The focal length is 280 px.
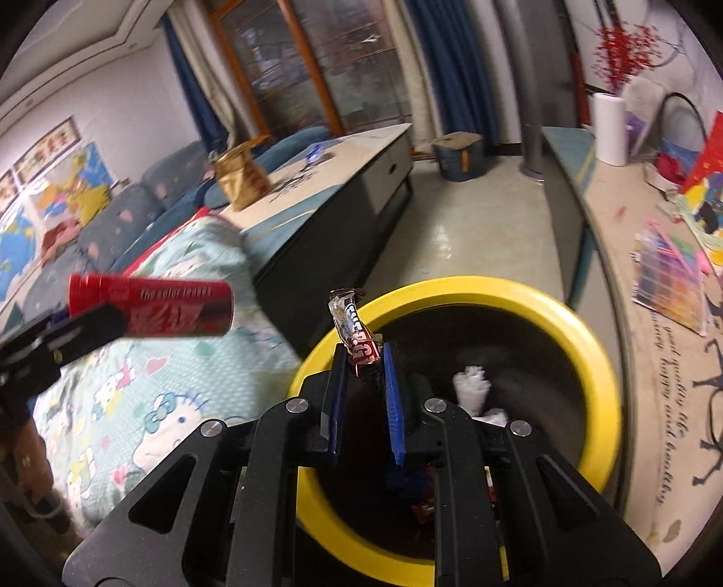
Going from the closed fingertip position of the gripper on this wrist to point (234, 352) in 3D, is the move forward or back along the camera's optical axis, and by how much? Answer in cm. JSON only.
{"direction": "forward", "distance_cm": 10.1}

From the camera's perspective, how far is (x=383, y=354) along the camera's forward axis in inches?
4.39

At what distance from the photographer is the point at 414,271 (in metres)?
1.088

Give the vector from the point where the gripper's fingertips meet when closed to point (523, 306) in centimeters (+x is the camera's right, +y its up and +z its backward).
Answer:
(14.5, 2.0, -9.2)

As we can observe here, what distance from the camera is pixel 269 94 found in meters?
2.171

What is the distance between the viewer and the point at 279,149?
5.769 ft

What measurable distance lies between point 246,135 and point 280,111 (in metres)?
0.424

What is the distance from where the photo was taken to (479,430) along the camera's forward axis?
0.229 feet

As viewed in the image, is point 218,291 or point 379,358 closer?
point 379,358

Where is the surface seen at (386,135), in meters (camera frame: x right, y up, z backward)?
(0.124, 0.764, -1.245)

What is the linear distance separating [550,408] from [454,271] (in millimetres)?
848

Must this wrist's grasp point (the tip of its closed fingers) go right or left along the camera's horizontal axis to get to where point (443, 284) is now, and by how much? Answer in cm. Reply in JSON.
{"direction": "right", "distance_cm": 8.1}

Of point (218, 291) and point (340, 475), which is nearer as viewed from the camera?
point (218, 291)

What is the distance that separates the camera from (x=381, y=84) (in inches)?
72.01

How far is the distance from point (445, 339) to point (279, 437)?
0.848 ft

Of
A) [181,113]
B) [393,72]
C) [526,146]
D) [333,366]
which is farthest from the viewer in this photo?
[181,113]

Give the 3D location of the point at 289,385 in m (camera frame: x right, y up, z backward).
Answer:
(-0.065, -0.089, -0.237)

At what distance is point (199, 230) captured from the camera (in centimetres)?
48.1

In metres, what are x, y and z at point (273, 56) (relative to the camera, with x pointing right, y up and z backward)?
(-0.821, 2.165, -1.837)

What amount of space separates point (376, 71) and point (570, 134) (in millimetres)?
1738

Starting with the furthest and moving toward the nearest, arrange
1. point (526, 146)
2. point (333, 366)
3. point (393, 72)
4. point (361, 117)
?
point (361, 117)
point (393, 72)
point (526, 146)
point (333, 366)

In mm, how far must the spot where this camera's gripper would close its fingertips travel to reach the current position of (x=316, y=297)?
717

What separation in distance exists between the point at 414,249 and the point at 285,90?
2.175 m

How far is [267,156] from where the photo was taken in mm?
1728

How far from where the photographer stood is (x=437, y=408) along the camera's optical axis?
7.8cm

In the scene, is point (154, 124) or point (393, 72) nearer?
point (393, 72)

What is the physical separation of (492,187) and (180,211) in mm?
2342
